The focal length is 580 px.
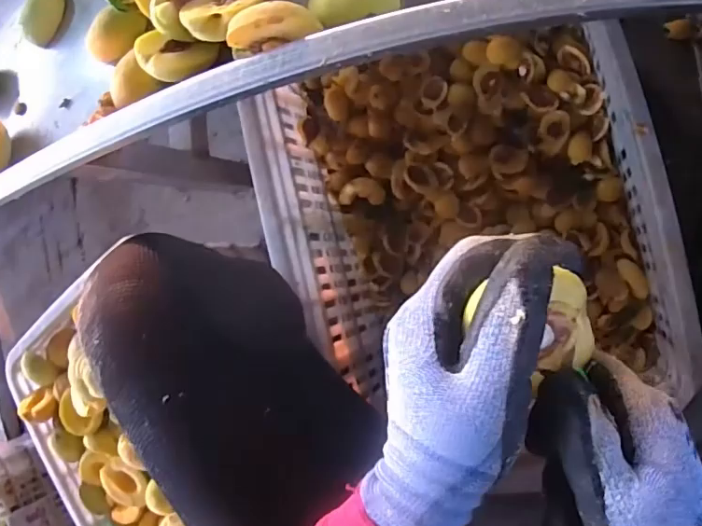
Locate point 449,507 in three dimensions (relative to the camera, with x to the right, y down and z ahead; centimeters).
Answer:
(4.1, 10.3, 22.3)

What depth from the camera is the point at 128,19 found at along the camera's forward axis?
0.412 meters

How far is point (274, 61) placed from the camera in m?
0.327

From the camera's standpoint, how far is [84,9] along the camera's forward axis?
47.5 centimetres

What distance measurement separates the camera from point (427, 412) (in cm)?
21.7

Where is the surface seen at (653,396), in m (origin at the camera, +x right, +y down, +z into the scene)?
(0.129, 0.055, 0.216)

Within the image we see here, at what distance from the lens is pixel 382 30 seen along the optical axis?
0.995 feet

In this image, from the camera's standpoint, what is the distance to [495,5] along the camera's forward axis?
0.280 meters

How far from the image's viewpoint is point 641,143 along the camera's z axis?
41.2 centimetres

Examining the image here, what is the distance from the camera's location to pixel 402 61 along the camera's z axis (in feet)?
1.852

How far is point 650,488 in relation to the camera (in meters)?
0.195

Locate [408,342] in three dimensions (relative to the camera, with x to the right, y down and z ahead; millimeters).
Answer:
(23, 32, 229)
